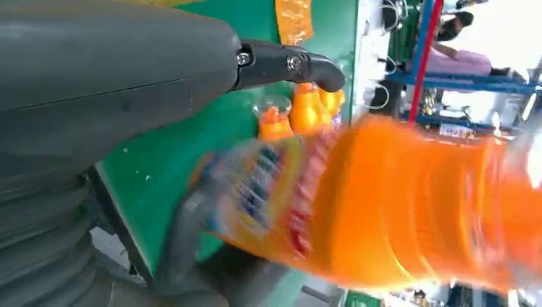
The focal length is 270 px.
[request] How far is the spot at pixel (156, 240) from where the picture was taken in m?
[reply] 0.33
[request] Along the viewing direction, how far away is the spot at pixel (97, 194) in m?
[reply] 0.27
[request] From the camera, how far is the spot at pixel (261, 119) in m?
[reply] 0.43
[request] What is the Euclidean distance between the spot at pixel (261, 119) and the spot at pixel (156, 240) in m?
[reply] 0.22
